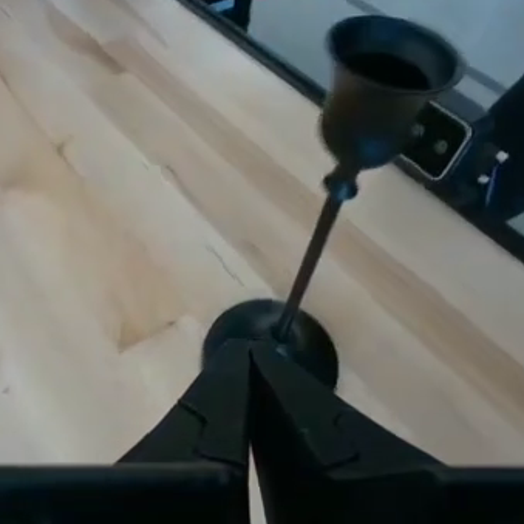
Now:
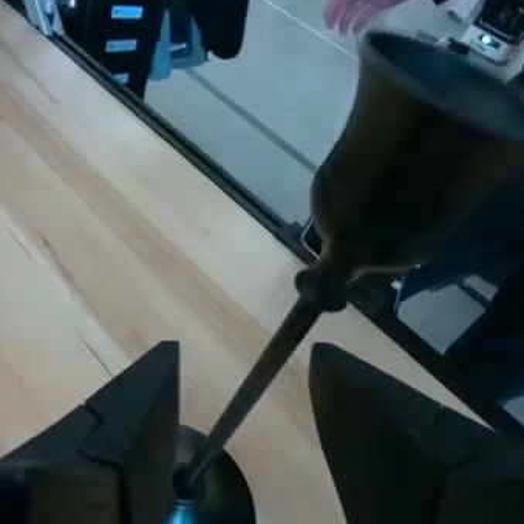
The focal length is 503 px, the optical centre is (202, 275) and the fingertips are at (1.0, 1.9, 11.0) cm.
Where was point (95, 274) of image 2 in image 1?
[210, 191]
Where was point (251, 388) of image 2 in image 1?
[309, 258]
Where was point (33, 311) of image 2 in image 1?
[167, 224]
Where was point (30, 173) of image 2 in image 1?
[151, 113]
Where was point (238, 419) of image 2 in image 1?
[306, 280]
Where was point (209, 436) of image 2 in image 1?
[289, 299]
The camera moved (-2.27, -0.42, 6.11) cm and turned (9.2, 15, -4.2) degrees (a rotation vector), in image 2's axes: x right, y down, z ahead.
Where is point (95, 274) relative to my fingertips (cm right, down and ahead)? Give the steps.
Same point in image 1: (210, 191)
Lens distortion: small
Corrected for the turn = (210, 191) rotated by (-9.2, -15, 4.2) degrees = (80, 268)
Disparity in x = 80 - 95 = -15 px
Pixels from centre = 80 - 202 = -122 px
Depth = (focal length * move right - pixels from centre * move ahead) / disparity = (503 * (-2.27) - (-122) * 6.11) / (-15) = (-1141.81 - (-745.42)) / (-15) = -396.39 / (-15) = 26.4 cm
Right of the camera = (x - centre x) * depth / focal length = (95 - 202) * 26.4 / 503 = -5.6 cm
Down from the camera = (y - centre y) * depth / focal length = (274 - 275) * 26.4 / 503 = -0.1 cm
Offset = (right, down, depth) - fingertips = (-5.6, -0.1, 26.4) - (1.0, 1.9, 11.0) = (-6.6, -2.0, 15.4) cm
Would the fingertips close on that exact spot? no
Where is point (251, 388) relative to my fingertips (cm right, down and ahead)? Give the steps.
Same point in image 1: (309, 258)
Lens distortion: small
Corrected for the turn = (309, 258) rotated by (-9.2, -15, 4.2) degrees = (174, 342)
Disparity in x = 174 - 251 = -77 px
Pixels from centre = 174 - 202 = -28 px
Depth = (focal length * move right - pixels from centre * move ahead) / disparity = (503 * (-2.27) - (-28) * 6.11) / (-77) = (-1141.81 - (-171.08)) / (-77) = -970.73 / (-77) = 12.6 cm
Right of the camera = (x - centre x) * depth / focal length = (251 - 202) * 12.6 / 503 = 1.2 cm
Down from the camera = (y - centre y) * depth / focal length = (388 - 275) * 12.6 / 503 = 2.8 cm
Offset = (right, down, depth) - fingertips = (1.2, 2.8, 12.6) - (1.0, 1.9, 11.0) = (0.2, 0.9, 1.6) cm
Would the fingertips close on that exact spot? maybe
